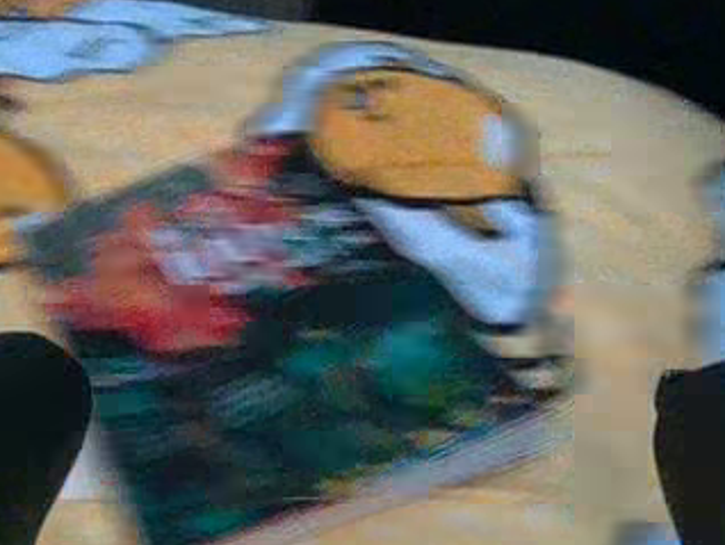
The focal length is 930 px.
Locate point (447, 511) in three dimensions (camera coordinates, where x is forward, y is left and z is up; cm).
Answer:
(29.3, -2.6, -7.5)

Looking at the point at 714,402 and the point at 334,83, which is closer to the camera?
the point at 714,402

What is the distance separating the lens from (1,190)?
448 mm

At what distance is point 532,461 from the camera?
32.1 centimetres

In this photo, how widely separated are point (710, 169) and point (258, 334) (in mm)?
278

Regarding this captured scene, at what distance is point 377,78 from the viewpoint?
524mm

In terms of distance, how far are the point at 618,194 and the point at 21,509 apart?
1.334 ft

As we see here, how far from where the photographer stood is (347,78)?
1.716 ft

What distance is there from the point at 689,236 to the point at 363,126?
0.541 ft

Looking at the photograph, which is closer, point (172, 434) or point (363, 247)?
point (172, 434)

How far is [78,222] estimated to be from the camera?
16.46 inches

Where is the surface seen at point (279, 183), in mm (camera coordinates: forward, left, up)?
(421, 38, 40)

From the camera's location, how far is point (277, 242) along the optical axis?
0.392m

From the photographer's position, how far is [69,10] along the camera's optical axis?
0.633 m

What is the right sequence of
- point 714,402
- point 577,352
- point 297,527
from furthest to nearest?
point 577,352, point 297,527, point 714,402

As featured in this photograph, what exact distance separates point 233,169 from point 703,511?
357mm

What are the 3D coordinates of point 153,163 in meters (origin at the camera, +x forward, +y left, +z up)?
(0.454, 0.102, 0.054)

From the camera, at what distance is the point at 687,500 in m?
0.097

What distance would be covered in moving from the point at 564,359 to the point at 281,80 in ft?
0.787

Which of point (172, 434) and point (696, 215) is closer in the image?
point (172, 434)

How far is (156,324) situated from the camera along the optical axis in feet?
1.182

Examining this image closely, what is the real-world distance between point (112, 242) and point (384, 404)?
153mm

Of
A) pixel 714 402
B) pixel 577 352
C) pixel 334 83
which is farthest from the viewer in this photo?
pixel 334 83
